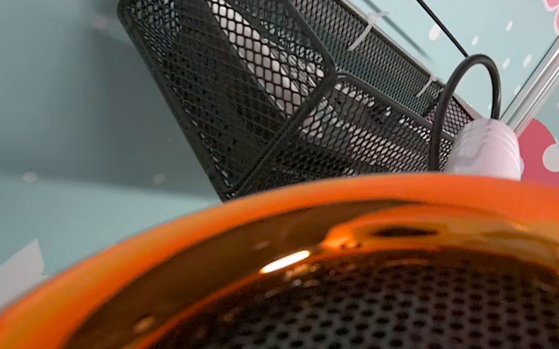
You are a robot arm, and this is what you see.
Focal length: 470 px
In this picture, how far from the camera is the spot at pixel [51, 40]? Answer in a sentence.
The spot at pixel [51, 40] lies at roughly 34.5 centimetres from the camera.
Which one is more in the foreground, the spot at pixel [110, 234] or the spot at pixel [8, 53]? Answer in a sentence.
Of the spot at pixel [110, 234] and the spot at pixel [8, 53], the camera is closer to the spot at pixel [8, 53].
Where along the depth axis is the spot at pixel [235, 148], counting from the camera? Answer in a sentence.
From the viewpoint of this photo, the spot at pixel [235, 148] is 23.9 centimetres away.
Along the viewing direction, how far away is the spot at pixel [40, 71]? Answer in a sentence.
The spot at pixel [40, 71] has a depth from the camera of 35.2 centimetres.
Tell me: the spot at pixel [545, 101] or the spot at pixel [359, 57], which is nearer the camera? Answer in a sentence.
The spot at pixel [545, 101] and the spot at pixel [359, 57] differ in depth, and the closer of them is the spot at pixel [359, 57].
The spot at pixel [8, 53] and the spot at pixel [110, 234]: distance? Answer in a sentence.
Between the spot at pixel [8, 53] and the spot at pixel [110, 234], the distance is 16.5 centimetres.
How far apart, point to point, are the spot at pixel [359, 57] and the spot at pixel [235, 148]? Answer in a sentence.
The 3D distance between the spot at pixel [359, 57] and the spot at pixel [235, 148] comes to 23.5 centimetres.
